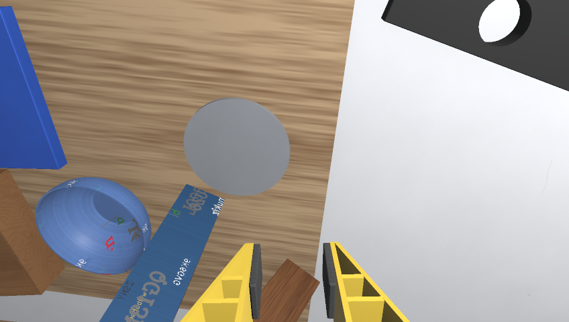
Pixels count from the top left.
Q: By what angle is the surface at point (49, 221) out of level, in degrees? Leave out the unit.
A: 78
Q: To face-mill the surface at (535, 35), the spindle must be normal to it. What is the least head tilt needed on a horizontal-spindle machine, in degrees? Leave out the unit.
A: 90
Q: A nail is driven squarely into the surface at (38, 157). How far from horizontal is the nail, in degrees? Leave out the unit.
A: 90
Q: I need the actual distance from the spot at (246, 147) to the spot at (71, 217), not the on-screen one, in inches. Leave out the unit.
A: 7
